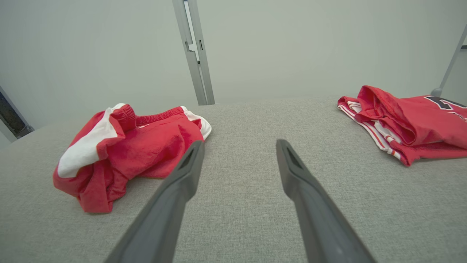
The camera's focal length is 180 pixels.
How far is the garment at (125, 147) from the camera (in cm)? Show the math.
True size ≈ 12.4 cm
Edge pixels: (93, 115), (154, 177)
Size in the image = √((154 - 93)² + (177 - 115)²) = 87 px
Distance from the camera = focal length × true size / size in the image = 180 × 12.4 / 87 = 25.7 cm
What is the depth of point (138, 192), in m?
0.243
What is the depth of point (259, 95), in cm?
77.6
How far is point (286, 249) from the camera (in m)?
0.172
